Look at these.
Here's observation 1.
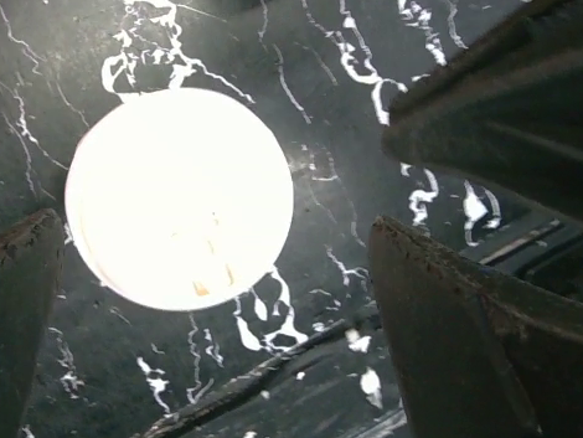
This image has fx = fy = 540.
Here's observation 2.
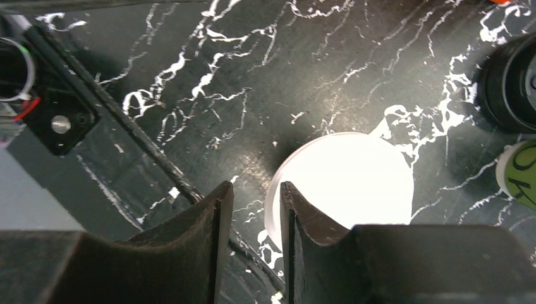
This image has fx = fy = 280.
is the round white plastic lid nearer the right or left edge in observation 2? right
